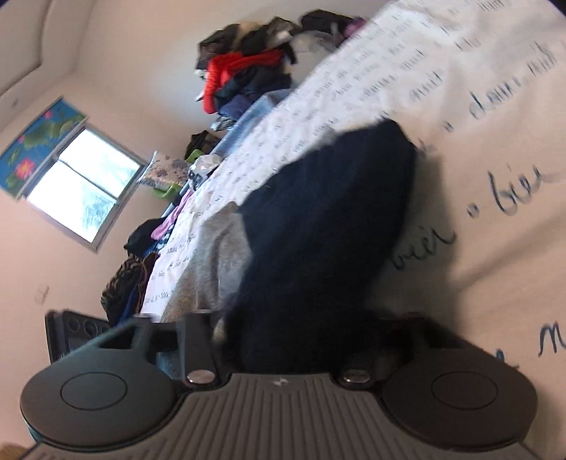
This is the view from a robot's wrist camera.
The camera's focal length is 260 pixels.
the spot at pixel <310, 133>/the spot at pixel <416, 89> farther from lens = spot at pixel <310, 133>
depth to the spot at pixel <145, 166> (inches) = 99
the spot at pixel <395, 390> depth (from camera) (inches) = 2
nearer the camera, the spot at pixel <426, 264> or the spot at pixel <279, 157> = spot at pixel <426, 264>
lens-to-spot at pixel <444, 62> distance (inches) = 5
distance from the spot at pixel <395, 390> to the spot at pixel <426, 264> (inches) = 2
